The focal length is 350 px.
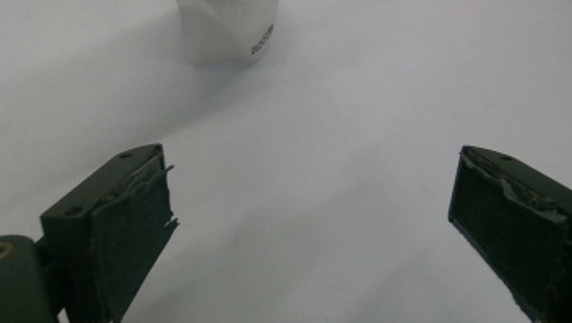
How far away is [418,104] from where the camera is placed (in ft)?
0.568

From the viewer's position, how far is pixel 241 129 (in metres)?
0.154

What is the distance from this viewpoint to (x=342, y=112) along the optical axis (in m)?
0.165

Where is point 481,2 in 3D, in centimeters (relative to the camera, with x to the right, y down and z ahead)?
(12.4, -10.1, 22.5)

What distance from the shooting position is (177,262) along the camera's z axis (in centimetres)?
12.2

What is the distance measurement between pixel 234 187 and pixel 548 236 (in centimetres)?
10.1

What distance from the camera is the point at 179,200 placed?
13.4cm

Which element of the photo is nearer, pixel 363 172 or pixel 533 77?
pixel 363 172

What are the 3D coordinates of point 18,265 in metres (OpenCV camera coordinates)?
(-0.047, 0.018, 0.060)

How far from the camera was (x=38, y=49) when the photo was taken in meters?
0.167

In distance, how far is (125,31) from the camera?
0.179m

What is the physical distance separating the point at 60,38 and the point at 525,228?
0.665 feet

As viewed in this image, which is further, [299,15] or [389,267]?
[299,15]

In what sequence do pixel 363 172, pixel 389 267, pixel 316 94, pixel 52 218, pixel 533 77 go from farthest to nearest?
pixel 533 77
pixel 316 94
pixel 363 172
pixel 389 267
pixel 52 218

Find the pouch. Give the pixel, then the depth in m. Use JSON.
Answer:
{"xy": [228, 18], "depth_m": 0.150}

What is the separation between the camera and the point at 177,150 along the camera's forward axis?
0.145m

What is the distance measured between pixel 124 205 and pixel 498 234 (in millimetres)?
84

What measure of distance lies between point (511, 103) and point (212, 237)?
0.163 m
